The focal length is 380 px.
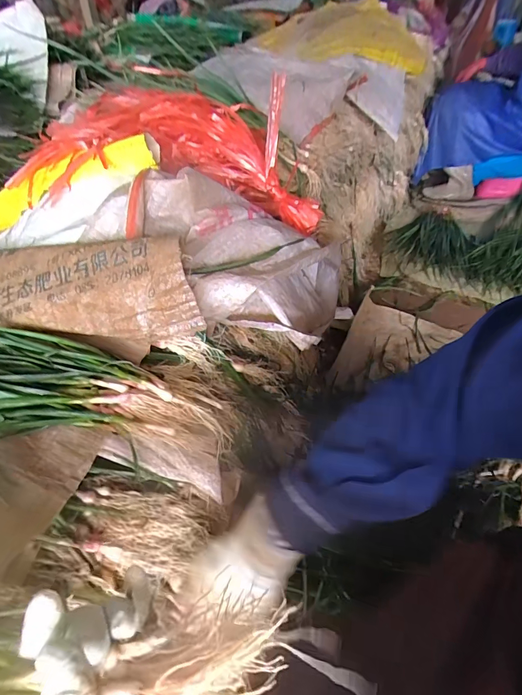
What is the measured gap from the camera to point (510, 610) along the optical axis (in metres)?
0.342

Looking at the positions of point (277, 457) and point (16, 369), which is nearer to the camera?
point (16, 369)

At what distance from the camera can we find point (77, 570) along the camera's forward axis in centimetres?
40.3

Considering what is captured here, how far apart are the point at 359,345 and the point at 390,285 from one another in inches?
15.01

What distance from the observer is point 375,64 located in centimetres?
107.4

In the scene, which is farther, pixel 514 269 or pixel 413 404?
pixel 514 269

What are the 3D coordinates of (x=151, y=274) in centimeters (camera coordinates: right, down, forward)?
(-12.8, -8.6, 45.0)

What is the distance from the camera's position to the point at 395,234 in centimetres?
157.6

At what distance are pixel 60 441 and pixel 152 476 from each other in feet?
0.372

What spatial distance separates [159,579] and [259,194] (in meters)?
0.616

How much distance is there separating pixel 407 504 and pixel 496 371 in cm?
14.6

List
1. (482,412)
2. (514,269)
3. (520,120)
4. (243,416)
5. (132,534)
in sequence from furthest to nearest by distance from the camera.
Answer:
(520,120) > (514,269) > (243,416) > (132,534) > (482,412)

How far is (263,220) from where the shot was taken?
1.939 feet

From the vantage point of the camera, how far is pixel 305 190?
0.762 metres

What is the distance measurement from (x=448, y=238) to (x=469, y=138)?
0.737 metres

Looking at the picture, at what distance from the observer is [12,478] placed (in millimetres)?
420

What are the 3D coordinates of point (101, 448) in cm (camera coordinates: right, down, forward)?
(-18.6, 11.8, 45.0)

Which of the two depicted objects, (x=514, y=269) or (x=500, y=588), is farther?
(x=514, y=269)

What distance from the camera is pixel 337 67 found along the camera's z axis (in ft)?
2.954

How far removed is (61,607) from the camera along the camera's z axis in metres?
0.198

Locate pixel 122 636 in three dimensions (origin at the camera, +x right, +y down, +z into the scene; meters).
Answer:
(-0.075, 0.156, 0.208)

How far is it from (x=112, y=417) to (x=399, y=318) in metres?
1.003

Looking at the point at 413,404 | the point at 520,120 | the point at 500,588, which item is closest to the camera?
the point at 413,404
